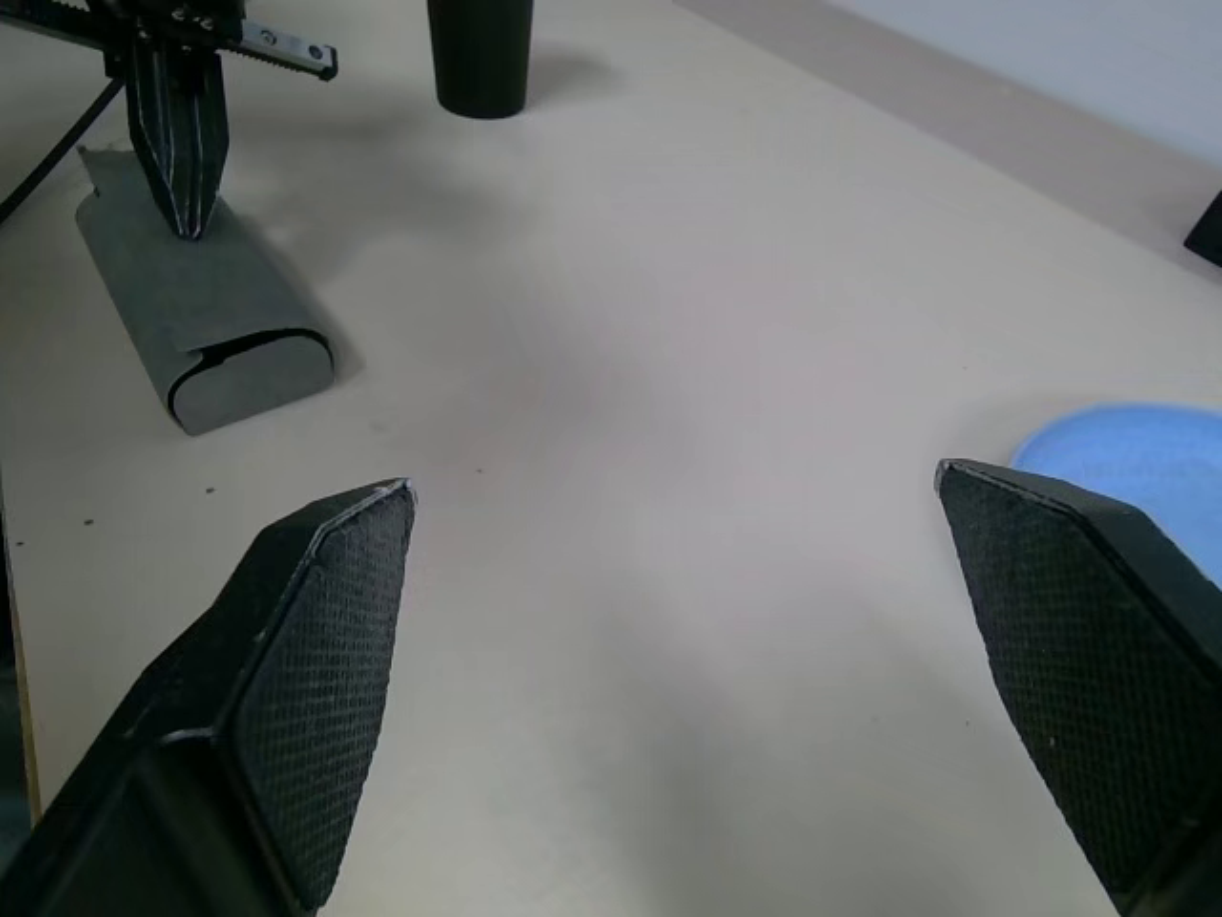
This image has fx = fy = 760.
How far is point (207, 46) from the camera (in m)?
0.298
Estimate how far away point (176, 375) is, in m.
0.271
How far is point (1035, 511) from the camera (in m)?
0.080
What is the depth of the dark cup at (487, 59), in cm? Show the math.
Real span: about 6.0 cm
Edge pixels: (434, 59), (527, 59)
Span in the image = 527 - 434 = 93 px
Distance = focal length * real span / span in the image = 760 * 6.0 / 93 = 49.0 cm
